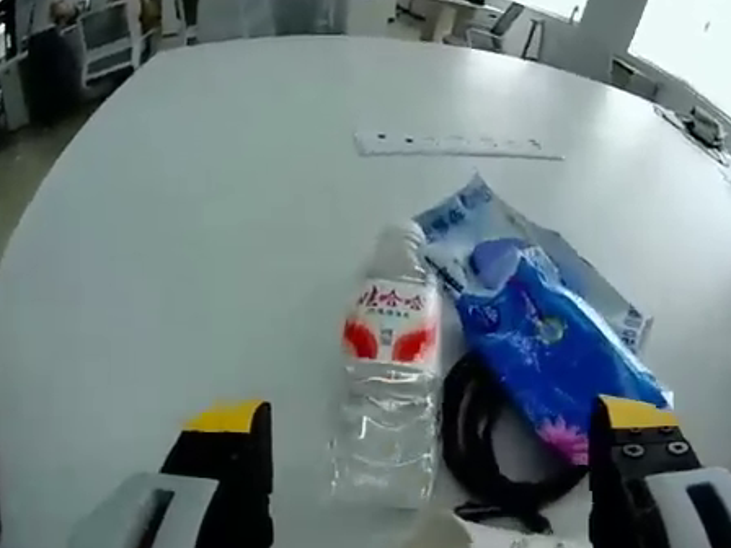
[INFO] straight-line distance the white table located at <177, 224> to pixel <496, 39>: 298.7 cm
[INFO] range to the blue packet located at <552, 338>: 17.8 cm
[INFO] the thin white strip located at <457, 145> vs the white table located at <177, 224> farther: the thin white strip
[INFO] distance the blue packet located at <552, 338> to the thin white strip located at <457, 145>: 28.7 cm
